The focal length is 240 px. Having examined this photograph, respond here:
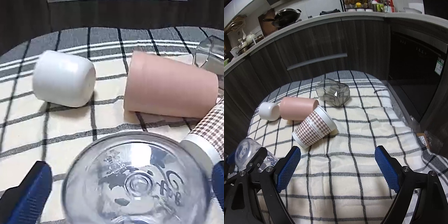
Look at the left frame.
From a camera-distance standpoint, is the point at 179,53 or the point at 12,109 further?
the point at 179,53

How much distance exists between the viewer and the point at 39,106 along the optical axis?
0.315 m

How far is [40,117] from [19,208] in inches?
9.02

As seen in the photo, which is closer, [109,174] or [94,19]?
[109,174]

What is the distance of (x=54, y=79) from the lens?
273 mm

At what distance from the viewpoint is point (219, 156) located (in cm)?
19.4

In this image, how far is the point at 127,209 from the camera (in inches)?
3.46

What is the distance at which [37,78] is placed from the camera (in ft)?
0.900

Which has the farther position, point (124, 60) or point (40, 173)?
point (124, 60)

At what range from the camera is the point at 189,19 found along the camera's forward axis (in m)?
0.932

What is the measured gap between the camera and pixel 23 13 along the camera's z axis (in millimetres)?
930

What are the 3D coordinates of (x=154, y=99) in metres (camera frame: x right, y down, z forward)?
(0.046, -0.013, 0.257)

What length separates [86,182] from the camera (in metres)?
0.097

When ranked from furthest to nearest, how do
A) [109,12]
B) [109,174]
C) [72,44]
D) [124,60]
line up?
[109,12] → [72,44] → [124,60] → [109,174]

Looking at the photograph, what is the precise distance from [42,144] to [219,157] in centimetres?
19.1

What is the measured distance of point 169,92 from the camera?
0.827 ft

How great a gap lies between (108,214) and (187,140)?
0.144m

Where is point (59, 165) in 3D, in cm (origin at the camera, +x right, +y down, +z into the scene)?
(-5.7, 5.7, 24.7)

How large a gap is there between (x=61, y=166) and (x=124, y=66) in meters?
0.202

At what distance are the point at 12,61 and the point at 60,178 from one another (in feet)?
0.885

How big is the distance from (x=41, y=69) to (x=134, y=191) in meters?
0.220

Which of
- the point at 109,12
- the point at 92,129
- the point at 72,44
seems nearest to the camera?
the point at 92,129

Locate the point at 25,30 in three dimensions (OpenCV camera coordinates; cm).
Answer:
(-40.4, -36.8, 98.8)
